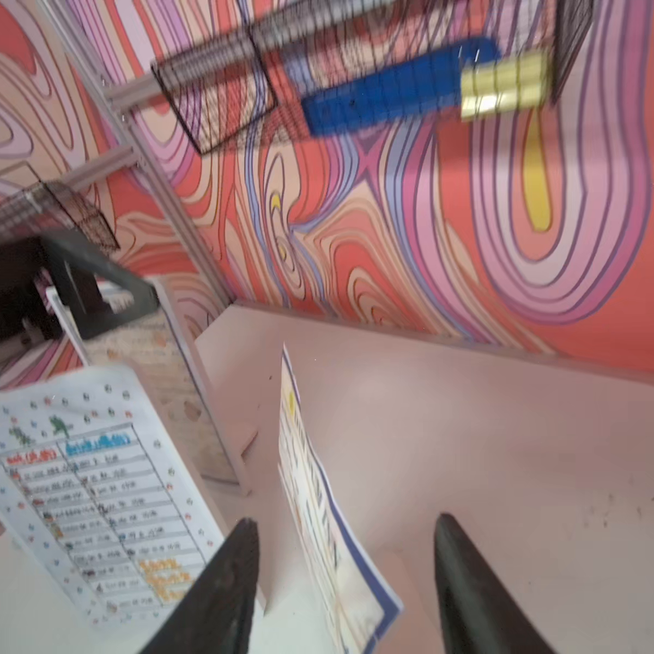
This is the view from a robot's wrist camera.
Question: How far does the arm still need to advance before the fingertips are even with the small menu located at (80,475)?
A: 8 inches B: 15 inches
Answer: A

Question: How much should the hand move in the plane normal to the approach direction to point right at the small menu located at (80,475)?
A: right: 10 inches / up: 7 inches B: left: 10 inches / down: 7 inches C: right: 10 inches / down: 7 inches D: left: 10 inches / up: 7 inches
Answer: B

